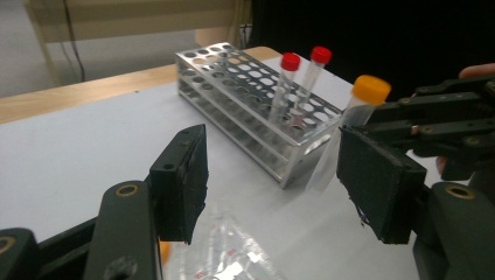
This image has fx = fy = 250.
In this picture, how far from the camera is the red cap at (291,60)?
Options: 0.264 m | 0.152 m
0.264 m
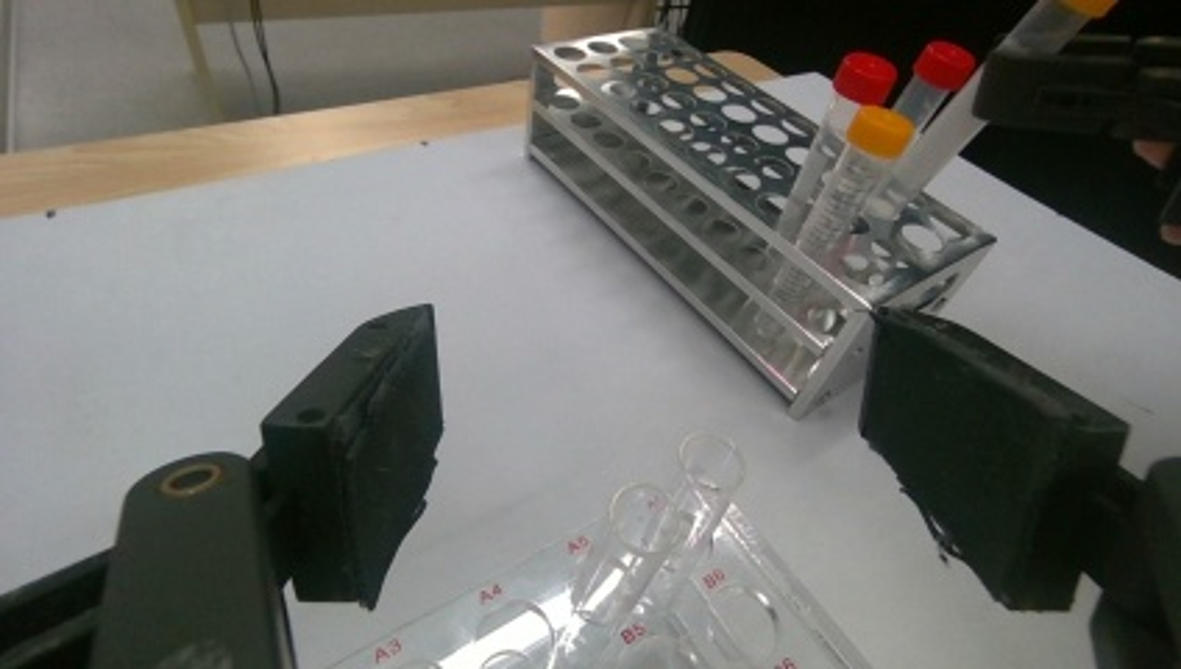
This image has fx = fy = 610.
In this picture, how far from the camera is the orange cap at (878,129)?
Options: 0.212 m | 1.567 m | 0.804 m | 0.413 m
0.212 m
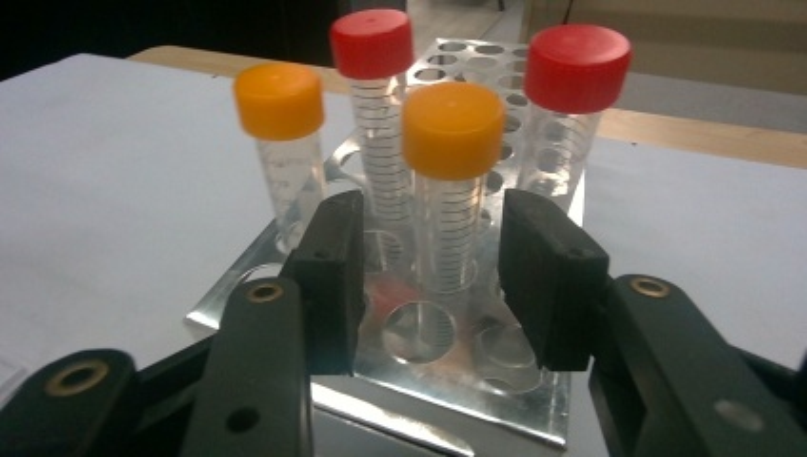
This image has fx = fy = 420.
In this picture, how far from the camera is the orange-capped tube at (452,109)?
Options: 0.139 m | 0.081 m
0.081 m
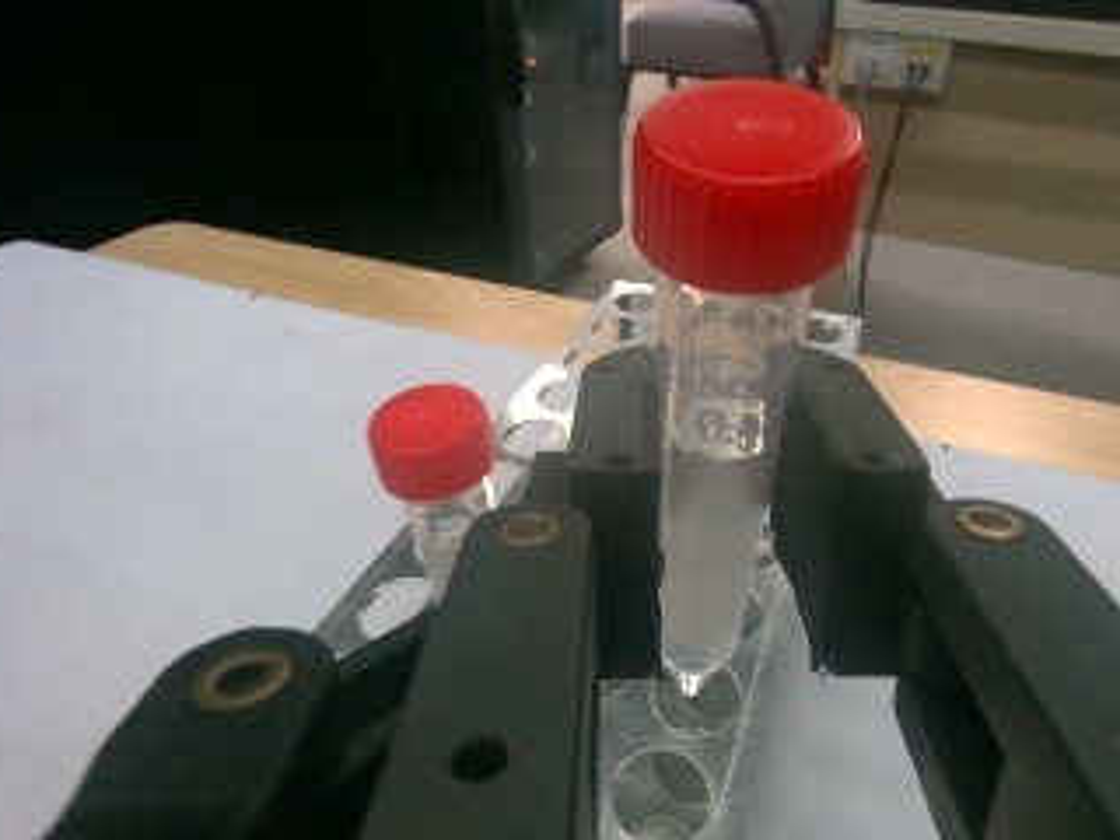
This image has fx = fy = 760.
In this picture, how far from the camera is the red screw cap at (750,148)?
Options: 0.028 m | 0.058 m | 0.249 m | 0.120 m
0.058 m
